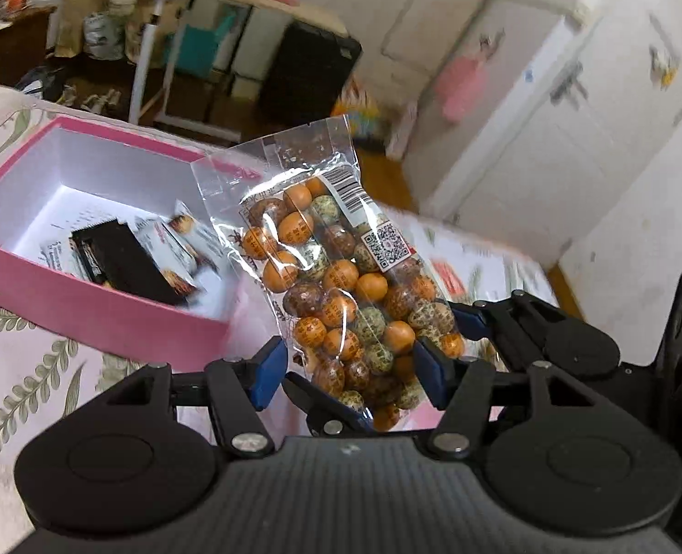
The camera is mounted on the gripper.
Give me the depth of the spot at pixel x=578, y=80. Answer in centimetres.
About 100.7 centimetres.
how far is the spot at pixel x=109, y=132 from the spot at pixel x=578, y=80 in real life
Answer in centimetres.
About 159.1 centimetres.
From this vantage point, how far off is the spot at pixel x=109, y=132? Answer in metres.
About 0.303 metres.
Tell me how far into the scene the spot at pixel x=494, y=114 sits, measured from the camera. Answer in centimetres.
About 119.7 centimetres.
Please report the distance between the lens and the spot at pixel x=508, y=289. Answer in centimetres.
About 64.3 centimetres.
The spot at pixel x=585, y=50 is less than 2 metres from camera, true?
Yes.
